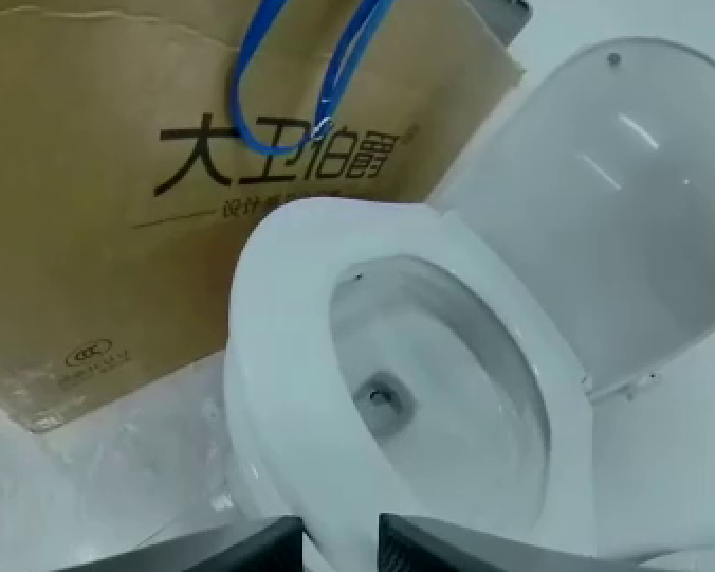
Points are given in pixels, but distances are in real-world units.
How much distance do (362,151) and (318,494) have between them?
1.438 ft

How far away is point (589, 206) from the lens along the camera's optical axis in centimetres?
36.8

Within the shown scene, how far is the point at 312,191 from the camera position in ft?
1.465

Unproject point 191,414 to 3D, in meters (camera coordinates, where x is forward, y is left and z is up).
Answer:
(0.515, 0.310, -0.227)

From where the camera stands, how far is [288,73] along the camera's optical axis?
0.277 m

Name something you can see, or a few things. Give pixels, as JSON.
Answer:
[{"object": "bowl", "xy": [269, 481]}, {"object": "cardboard box", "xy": [47, 143]}]

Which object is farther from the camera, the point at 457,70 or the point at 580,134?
the point at 457,70

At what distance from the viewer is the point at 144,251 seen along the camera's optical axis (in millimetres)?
307

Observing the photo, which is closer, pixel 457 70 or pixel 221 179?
pixel 221 179

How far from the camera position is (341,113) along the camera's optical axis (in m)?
0.369

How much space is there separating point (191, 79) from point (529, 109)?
0.385 meters

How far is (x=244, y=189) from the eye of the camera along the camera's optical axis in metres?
0.354

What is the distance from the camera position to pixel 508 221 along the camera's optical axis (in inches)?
17.01

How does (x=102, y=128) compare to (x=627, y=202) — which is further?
(x=627, y=202)

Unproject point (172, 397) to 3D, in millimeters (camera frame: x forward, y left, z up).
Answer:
(515, 346, -194)

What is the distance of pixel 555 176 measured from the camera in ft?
1.263

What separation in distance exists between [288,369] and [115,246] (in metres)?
0.255

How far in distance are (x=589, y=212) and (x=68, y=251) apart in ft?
1.859
